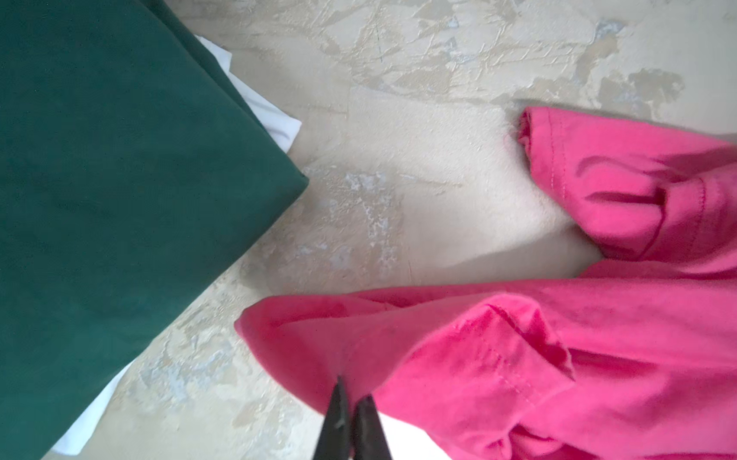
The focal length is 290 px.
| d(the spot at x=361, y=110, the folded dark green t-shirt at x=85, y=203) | 6.8 in. |
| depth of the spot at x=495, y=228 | 8.3 in. |
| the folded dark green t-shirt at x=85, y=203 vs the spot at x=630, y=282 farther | The spot at x=630, y=282. |
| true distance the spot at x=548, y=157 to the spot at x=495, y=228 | 2.1 in. |
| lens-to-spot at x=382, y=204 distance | 8.3 in. |
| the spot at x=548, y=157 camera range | 7.8 in. |
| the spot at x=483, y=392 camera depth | 6.3 in. |
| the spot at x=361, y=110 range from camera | 8.4 in. |
